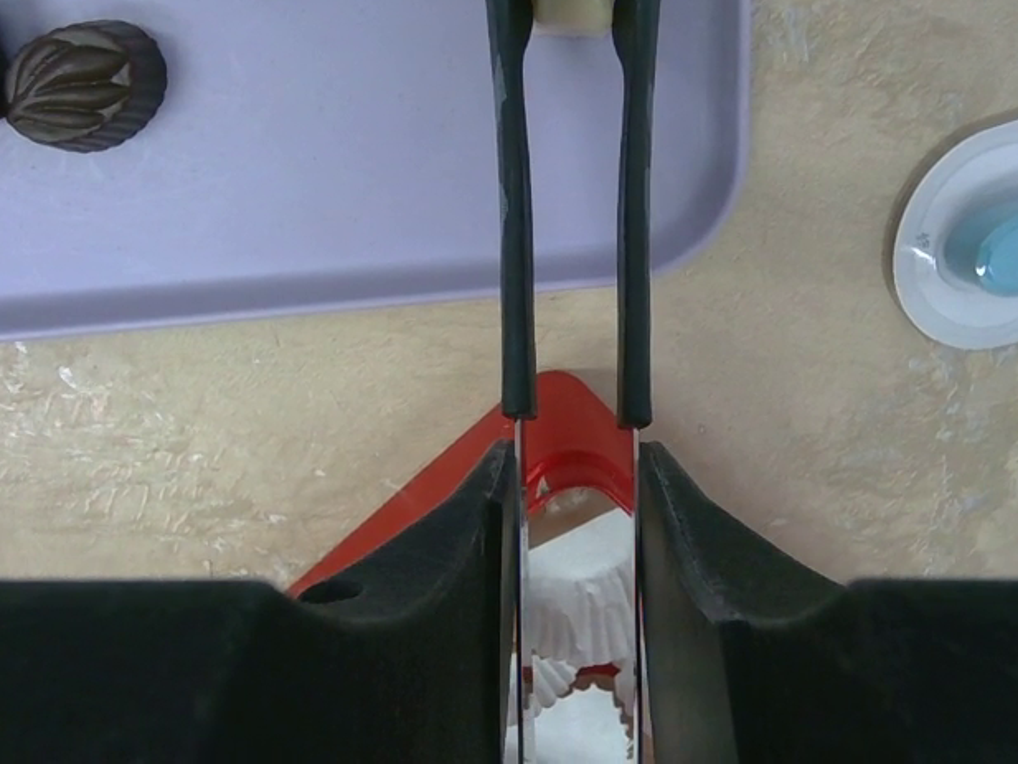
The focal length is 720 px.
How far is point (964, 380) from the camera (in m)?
0.244
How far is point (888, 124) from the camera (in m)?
0.208
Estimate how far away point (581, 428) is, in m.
0.184
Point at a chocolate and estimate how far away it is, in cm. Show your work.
Position in the image: (86, 78)
Opposite edges: (87, 23), (87, 152)
Span in the image = 152 - 23 = 129 px
Physical span ≈ 2.9 cm
Depth = focal length * physical span / span in the image = 720 * 2.9 / 129 = 16.2 cm
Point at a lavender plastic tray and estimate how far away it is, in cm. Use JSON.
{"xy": [294, 198], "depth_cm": 18.8}
